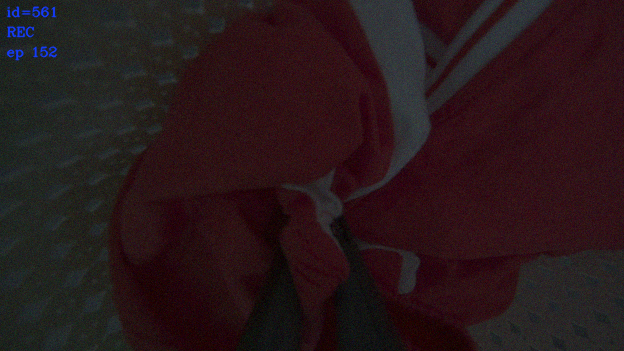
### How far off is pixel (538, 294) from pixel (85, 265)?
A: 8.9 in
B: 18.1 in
A

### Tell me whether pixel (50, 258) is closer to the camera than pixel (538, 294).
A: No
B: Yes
B

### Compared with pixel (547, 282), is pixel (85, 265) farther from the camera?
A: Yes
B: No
B

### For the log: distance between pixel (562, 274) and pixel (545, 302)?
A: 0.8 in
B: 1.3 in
A

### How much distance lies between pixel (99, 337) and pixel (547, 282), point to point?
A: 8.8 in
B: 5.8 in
A

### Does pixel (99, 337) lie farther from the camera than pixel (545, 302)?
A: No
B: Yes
A

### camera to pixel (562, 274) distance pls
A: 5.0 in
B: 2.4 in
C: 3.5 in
A

